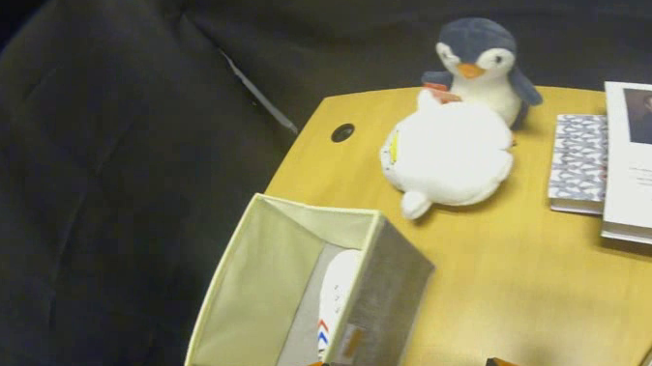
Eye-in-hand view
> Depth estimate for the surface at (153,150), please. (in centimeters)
89.2 centimeters
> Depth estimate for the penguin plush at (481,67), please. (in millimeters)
336 millimeters
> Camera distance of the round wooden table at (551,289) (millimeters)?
276 millimeters
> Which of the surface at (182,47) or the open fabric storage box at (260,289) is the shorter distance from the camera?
the open fabric storage box at (260,289)
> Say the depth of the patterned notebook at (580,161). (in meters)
0.308 meters
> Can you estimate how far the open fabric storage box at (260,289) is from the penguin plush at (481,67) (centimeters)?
44.1 centimeters
